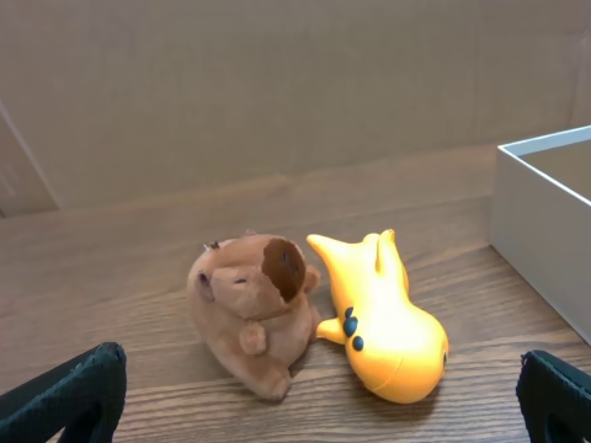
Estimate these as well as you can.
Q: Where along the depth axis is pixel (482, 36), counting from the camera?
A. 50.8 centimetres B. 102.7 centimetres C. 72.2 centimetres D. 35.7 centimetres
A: A.
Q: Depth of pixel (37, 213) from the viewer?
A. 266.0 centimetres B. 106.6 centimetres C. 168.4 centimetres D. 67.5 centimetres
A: D.
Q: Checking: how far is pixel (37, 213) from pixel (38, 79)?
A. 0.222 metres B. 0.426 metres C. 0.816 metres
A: A.
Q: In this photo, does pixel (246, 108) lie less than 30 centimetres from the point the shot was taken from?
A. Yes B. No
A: B.
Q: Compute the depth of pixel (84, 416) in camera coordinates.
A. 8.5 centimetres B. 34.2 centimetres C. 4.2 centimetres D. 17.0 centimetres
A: A.
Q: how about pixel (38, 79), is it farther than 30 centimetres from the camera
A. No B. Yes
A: B.
